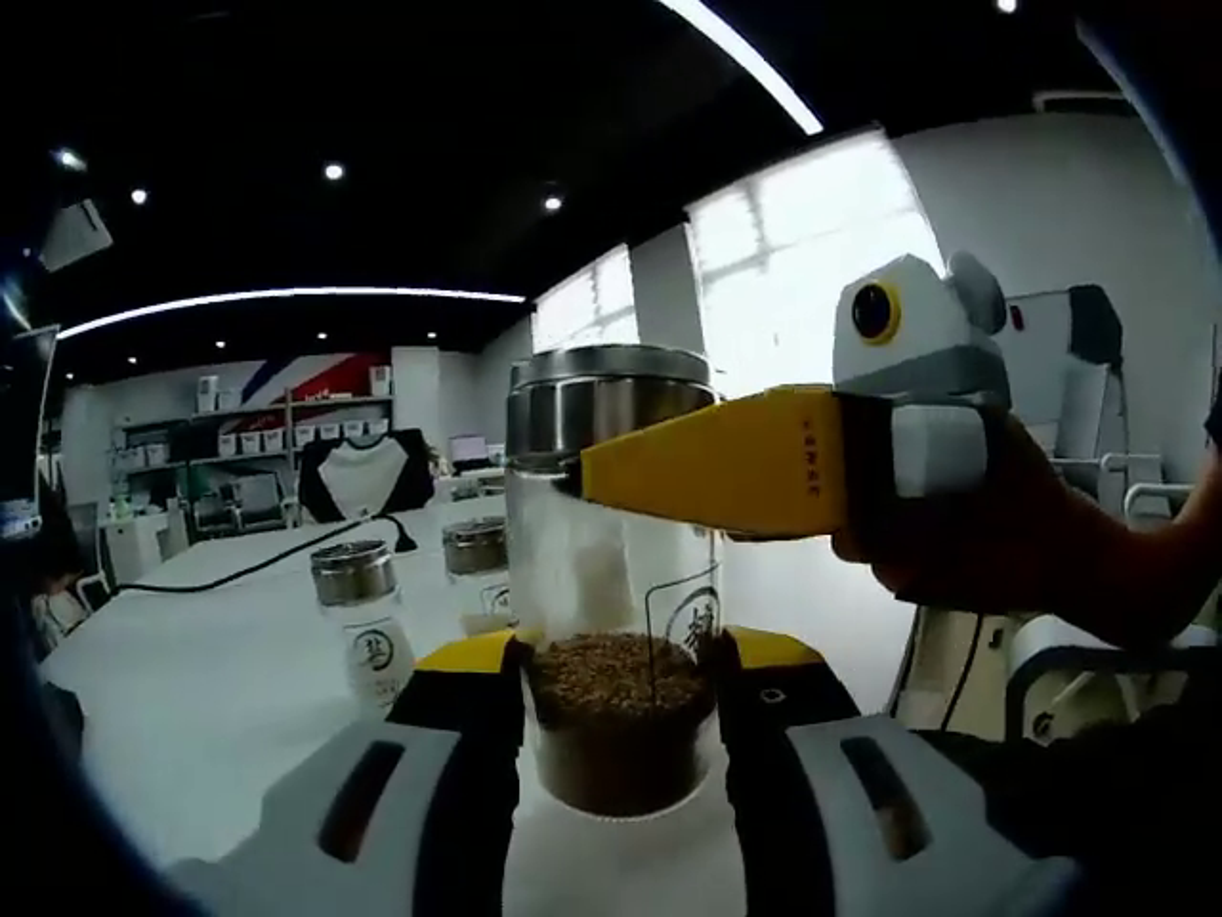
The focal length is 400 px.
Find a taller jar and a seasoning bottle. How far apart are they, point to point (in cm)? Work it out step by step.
Taller jar: pixel (613, 591), depth ≈ 8.3 cm
Seasoning bottle: pixel (354, 572), depth ≈ 14.3 cm
Difference across the image ≈ 11.9 cm
Depth difference = 14.3 - 8.3 = 6.0 cm
Straight-line distance = sqrt(difference across the image^2 + depth difference^2) = sqrt(11.9^2 + 6.0^2) = 13.3 cm
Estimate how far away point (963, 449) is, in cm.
6.1
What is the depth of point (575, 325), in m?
3.87
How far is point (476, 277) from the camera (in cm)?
395.0
